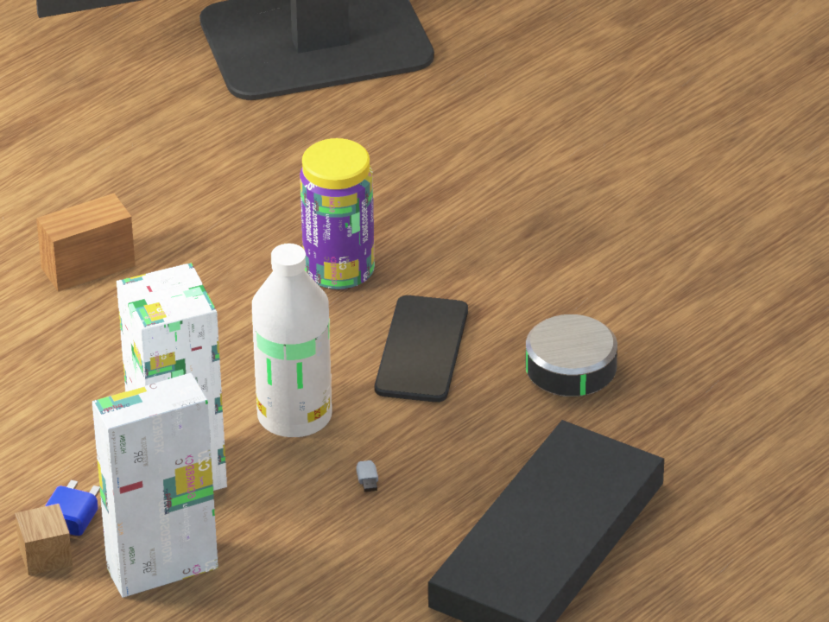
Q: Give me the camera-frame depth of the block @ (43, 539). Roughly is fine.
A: 309 centimetres
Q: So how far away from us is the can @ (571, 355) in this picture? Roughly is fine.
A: 327 centimetres
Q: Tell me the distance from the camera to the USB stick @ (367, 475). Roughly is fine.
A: 319 centimetres
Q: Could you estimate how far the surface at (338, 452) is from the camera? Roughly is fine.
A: 323 centimetres
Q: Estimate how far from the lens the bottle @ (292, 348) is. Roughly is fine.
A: 317 centimetres
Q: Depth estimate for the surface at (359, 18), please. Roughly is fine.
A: 373 centimetres
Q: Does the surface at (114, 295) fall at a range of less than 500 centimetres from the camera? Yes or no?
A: yes
